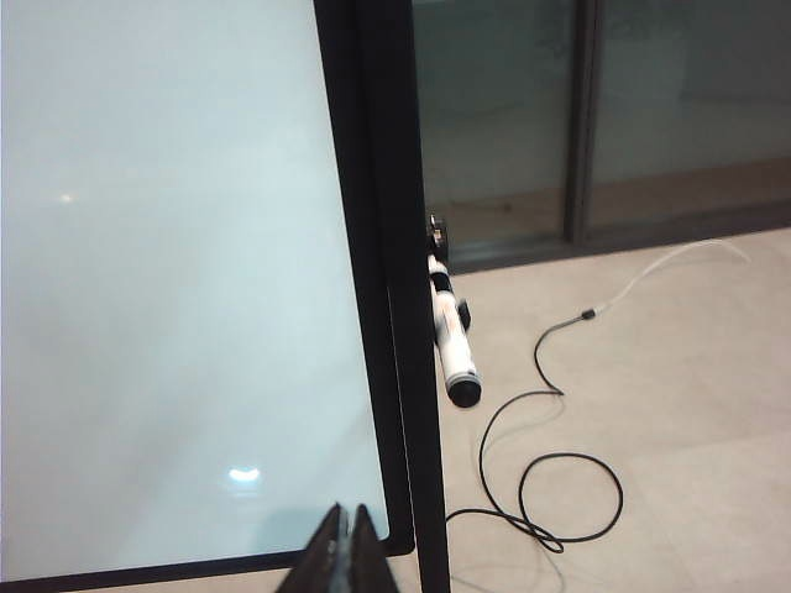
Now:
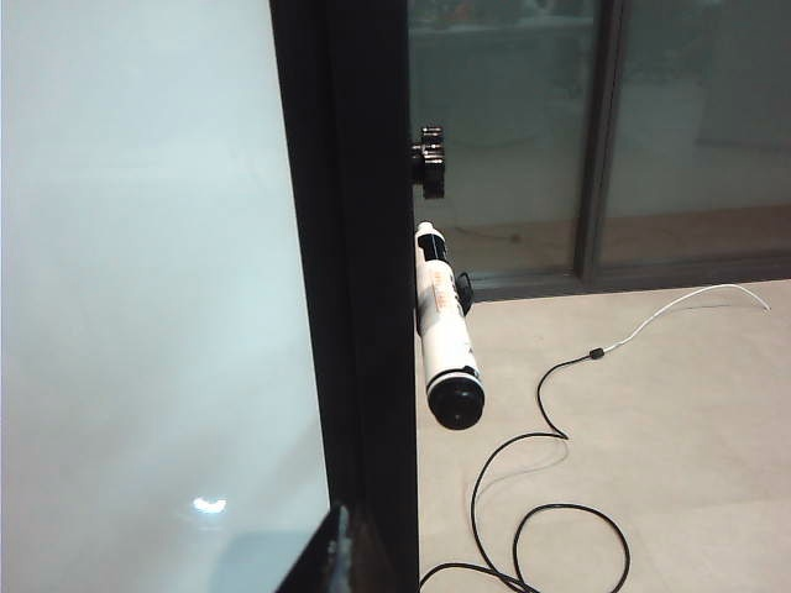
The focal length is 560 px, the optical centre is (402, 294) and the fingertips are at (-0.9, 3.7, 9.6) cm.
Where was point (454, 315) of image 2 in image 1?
[461, 334]
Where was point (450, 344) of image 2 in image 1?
[458, 355]
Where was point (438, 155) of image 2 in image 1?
[442, 235]
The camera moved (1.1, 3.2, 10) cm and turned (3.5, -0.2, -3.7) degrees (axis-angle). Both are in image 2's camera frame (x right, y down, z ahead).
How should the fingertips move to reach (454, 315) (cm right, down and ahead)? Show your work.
Match in image 1: (461, 334)
Lens distortion: small
Corrected for the turn = (461, 334) rotated by (-3.5, 0.2, 3.7) degrees = (460, 372)
Shift in y = 372 - 315 = 57 px
Pixels from centre = 372 - 294 = 78 px
Depth = (focal length * move down - pixels from centre * move ahead) / shift = (560 * 3.2 - 78 * 10) / 57 = (1792 - 780) / 57 = 1012 / 57 = 17.8 cm
Right of the camera = (x - centre x) * depth / focal length = (454 - 402) * 17.8 / 560 = 1.7 cm
Down from the camera = (y - centre y) * depth / focal length = (315 - 294) * 17.8 / 560 = 0.7 cm
Offset = (right, down, depth) - fingertips = (1.7, 0.7, 17.8) - (-0.9, 3.7, 9.6) = (2.6, -3.0, 8.2) cm
Would closing now pinch that exact spot? no
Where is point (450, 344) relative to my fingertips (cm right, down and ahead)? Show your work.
Match in image 1: (458, 355)
Lens distortion: small
Corrected for the turn = (458, 355) rotated by (-3.5, 0.2, 3.7) degrees = (455, 393)
Shift in y = 393 - 344 = 49 px
Pixels from centre = 393 - 294 = 99 px
Depth = (focal length * move down - pixels from centre * move ahead) / shift = (560 * 3.2 - 99 * 10) / 49 = (1792 - 990) / 49 = 802 / 49 = 16.4 cm
Right of the camera = (x - centre x) * depth / focal length = (450 - 402) * 16.4 / 560 = 1.4 cm
Down from the camera = (y - centre y) * depth / focal length = (344 - 294) * 16.4 / 560 = 1.5 cm
Offset = (right, down, depth) - fingertips = (1.4, 1.5, 16.4) - (-0.9, 3.7, 9.6) = (2.3, -2.2, 6.8) cm
Would closing now pinch that exact spot? no
